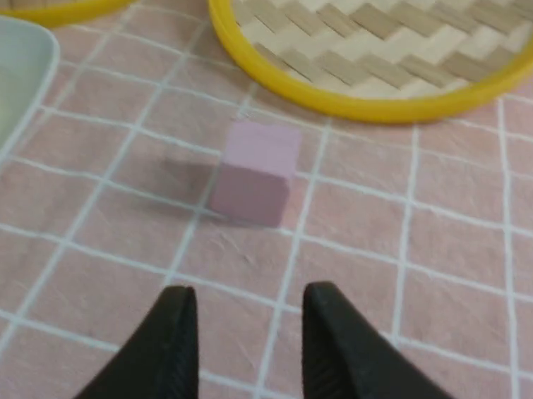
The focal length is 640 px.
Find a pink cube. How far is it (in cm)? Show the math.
Pixel: (251, 192)
Opposite edges: (244, 220), (267, 125)
Apparent span = sqrt((267 - 244)^2 + (220 - 125)^2) = 98 px
Physical span ≈ 4.5 cm
Depth = focal length * physical span / apparent span = 640 * 4.5 / 98 = 29.4 cm
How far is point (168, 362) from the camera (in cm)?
8.7
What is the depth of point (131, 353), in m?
0.090
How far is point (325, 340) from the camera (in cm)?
9.6
